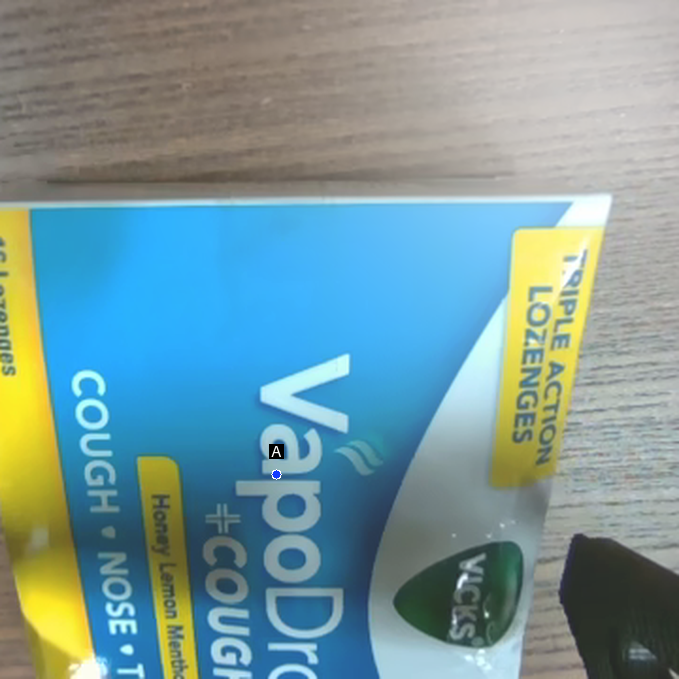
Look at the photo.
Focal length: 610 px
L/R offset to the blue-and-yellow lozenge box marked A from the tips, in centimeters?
Left by 0.1 cm
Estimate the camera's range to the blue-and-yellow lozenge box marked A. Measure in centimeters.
7.9 cm
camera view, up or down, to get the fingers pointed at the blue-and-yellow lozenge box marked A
Up
